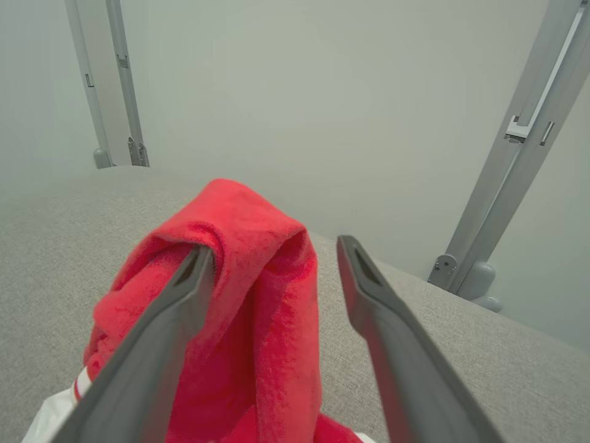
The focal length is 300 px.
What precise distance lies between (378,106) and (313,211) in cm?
27.9

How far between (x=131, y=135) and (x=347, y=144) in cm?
76.5

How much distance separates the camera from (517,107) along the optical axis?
47.2 centimetres

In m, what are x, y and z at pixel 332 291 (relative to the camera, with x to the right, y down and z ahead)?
(0.036, 0.070, 0.306)

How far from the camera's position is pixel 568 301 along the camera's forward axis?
0.549 metres

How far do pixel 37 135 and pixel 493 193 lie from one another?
42.03 inches

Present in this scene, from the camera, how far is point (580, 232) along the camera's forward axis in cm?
50.1

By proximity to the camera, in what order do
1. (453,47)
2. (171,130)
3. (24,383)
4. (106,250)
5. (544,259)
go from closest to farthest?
(24,383) < (106,250) < (453,47) < (544,259) < (171,130)

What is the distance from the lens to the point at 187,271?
0.089m

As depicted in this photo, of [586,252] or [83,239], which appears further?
[586,252]

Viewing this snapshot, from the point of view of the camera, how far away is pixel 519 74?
0.453 metres

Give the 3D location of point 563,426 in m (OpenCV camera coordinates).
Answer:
(0.190, 0.145, 0.221)

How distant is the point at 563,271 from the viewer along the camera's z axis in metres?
0.536

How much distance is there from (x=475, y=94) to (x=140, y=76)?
0.870 metres

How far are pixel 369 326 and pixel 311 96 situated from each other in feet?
2.012

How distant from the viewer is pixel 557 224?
514mm

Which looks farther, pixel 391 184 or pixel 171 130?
pixel 171 130

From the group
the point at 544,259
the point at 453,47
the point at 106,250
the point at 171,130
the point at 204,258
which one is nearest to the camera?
the point at 204,258

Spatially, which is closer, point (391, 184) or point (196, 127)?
point (391, 184)

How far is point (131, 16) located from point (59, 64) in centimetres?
23.5

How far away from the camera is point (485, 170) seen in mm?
527

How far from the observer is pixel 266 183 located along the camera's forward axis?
2.580ft

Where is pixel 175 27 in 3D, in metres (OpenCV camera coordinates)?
(-0.299, -0.486, 0.723)
